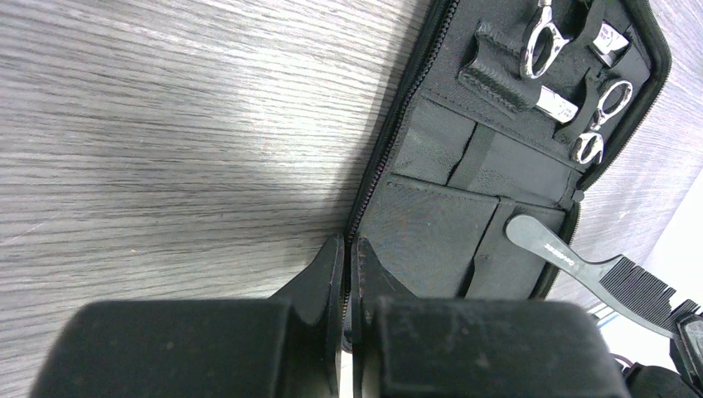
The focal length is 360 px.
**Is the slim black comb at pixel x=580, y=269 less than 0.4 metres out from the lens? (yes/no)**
Yes.

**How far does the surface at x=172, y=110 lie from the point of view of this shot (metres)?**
0.096 metres.

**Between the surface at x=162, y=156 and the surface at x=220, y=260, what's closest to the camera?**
The surface at x=162, y=156.

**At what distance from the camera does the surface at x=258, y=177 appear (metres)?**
0.119 metres.

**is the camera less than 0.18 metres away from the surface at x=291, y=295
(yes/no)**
Yes.

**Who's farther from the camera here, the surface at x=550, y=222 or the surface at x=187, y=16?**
The surface at x=550, y=222.

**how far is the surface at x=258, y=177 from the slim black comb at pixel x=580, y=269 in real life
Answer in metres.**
0.233 metres.

